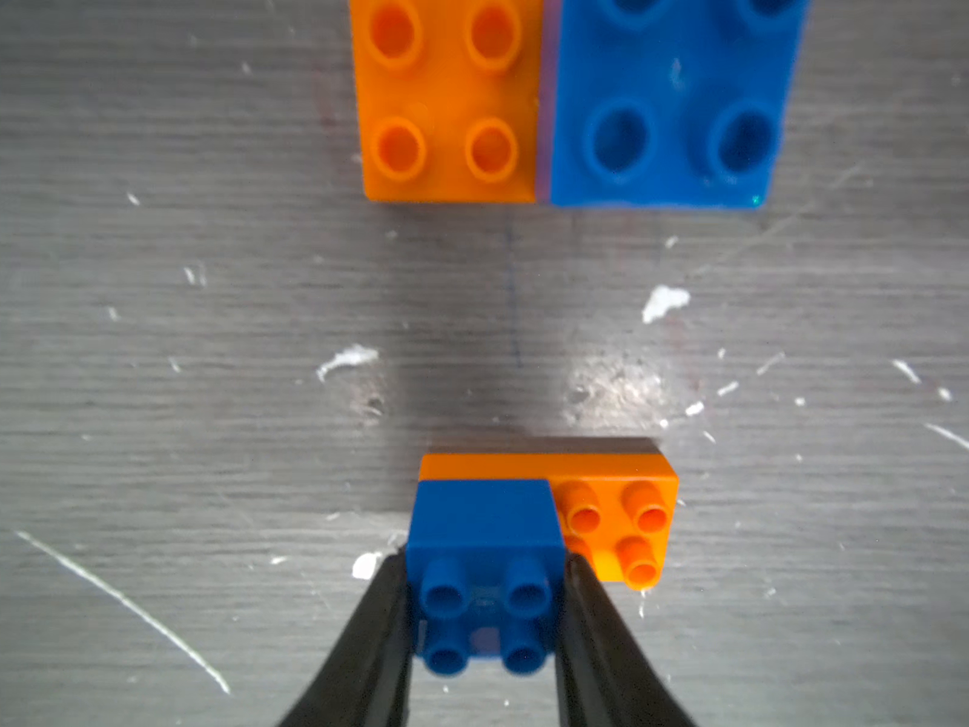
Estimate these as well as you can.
To put the blue square lego brick at (484, 546) at the block at (444, 59), which way in the frame must it move? Answer with up or down.
up

Is the blue square lego brick at (484, 546) too wide to fit in a gripper that opens to 5.3 cm? Answer yes or no.
No.

